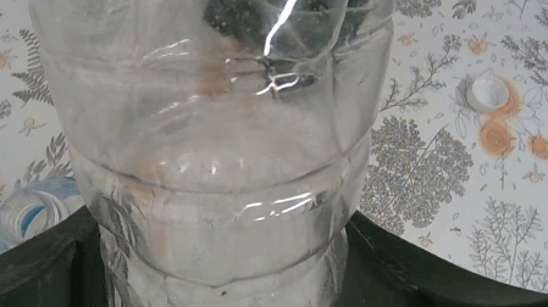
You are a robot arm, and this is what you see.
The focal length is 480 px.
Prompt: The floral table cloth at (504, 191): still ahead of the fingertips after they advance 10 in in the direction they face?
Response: no

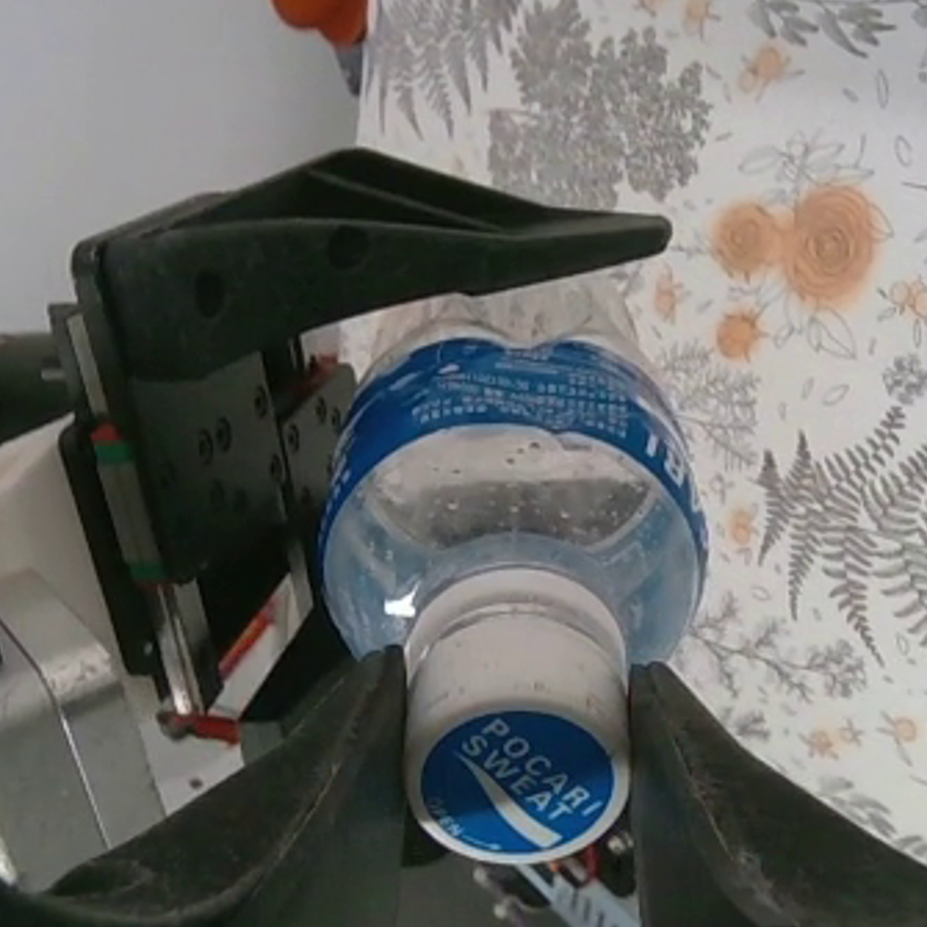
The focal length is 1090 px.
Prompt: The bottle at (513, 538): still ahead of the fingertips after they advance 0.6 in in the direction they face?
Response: yes

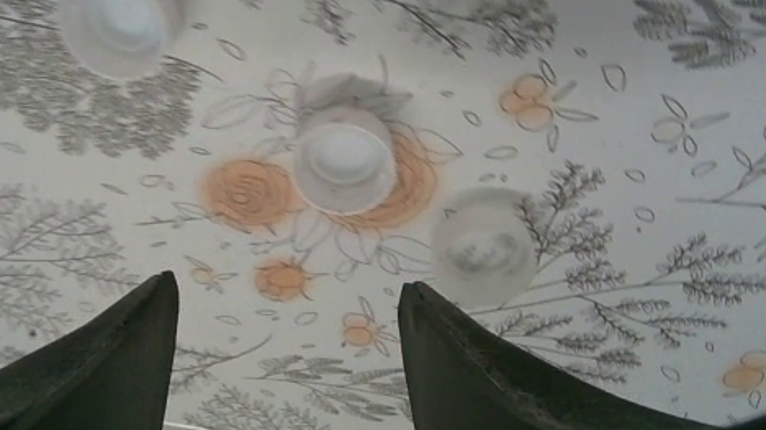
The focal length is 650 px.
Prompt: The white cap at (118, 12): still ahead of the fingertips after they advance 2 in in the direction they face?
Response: yes

